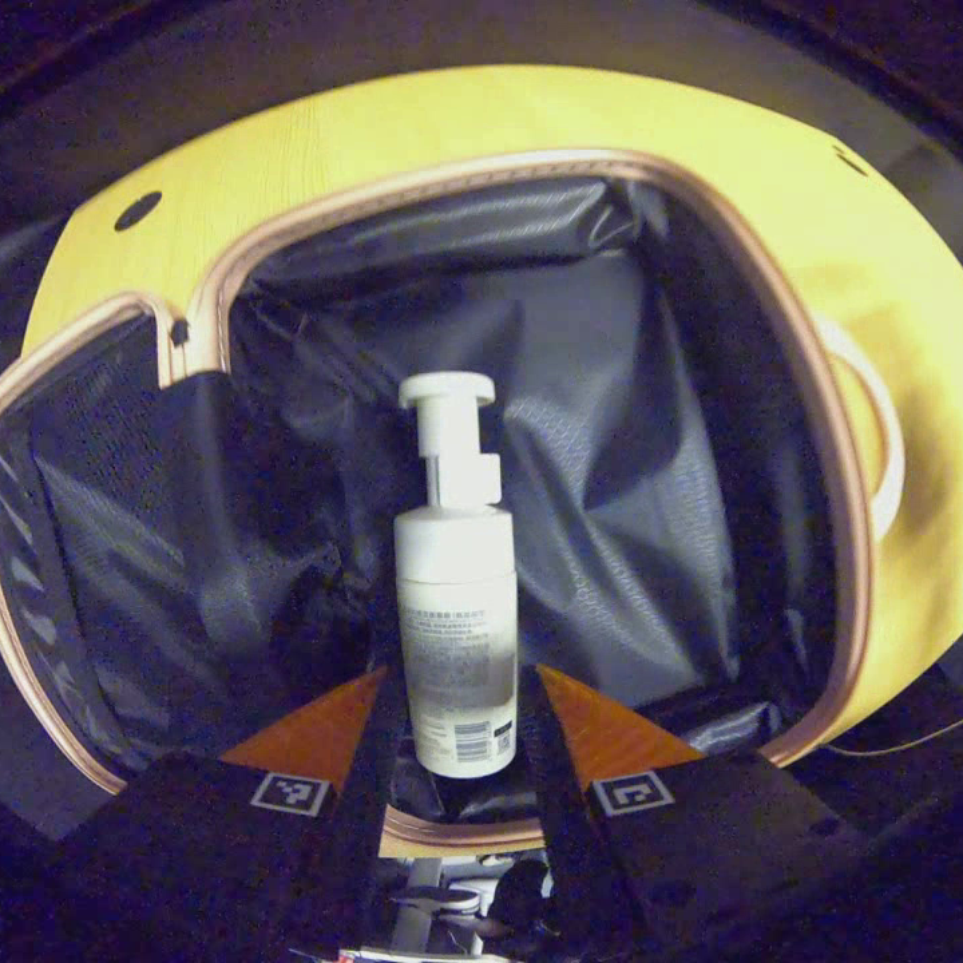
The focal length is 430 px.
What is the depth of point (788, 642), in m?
0.150
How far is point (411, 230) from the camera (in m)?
0.146
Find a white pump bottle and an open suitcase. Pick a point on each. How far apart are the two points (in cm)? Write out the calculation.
White pump bottle: at (456, 589), depth: about 12.0 cm
Open suitcase: at (809, 401), depth: about 12.8 cm
Offset in the image plane: about 15.5 cm
Depth offset = 12.8 - 12.0 = 0.8 cm
Total distance = sqrt(offset in the image plane^2 + depth offset^2) = sqrt(15.5^2 + 0.8^2) = 15.5 cm
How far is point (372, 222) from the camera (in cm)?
14.1
